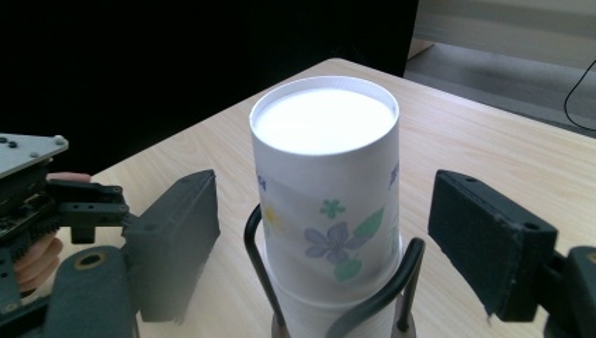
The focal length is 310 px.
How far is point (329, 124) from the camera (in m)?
0.112
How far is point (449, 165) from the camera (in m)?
0.353
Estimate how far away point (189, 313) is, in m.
0.265
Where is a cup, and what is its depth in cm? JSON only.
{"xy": [325, 119], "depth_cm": 11.6}
